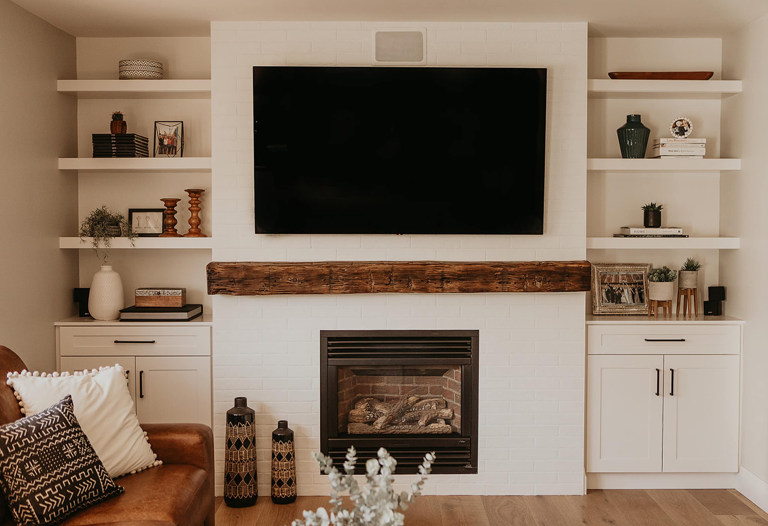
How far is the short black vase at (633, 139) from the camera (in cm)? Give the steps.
Edges: (633, 114), (633, 158)
Actual span: about 24.2 cm
Span in pixels = 158 - 114 = 44 px
Focal length: about 640 px
Distance from the camera = focal length * actual span / span in pixels = 640 * 24.2 / 44 = 352.0 cm
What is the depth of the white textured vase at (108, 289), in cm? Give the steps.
Edges: (109, 265), (105, 320)
Actual span: about 30.6 cm
Span in pixels = sqrt((109 - 105)^2 + (320 - 265)^2) = 55 px
Distance from the camera = focal length * actual span / span in pixels = 640 * 30.6 / 55 = 356.1 cm
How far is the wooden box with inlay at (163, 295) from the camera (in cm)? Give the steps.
Edges: (134, 297), (186, 297)
Actual span: about 28.6 cm
Span in pixels = 186 - 134 = 52 px
Distance from the camera = focal length * actual span / span in pixels = 640 * 28.6 / 52 = 352.0 cm
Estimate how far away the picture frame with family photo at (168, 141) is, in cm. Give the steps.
Edges: (168, 121), (168, 157)
Actual span: about 20.6 cm
Span in pixels = 157 - 121 = 36 px
Distance from the camera = focal length * actual span / span in pixels = 640 * 20.6 / 36 = 366.2 cm
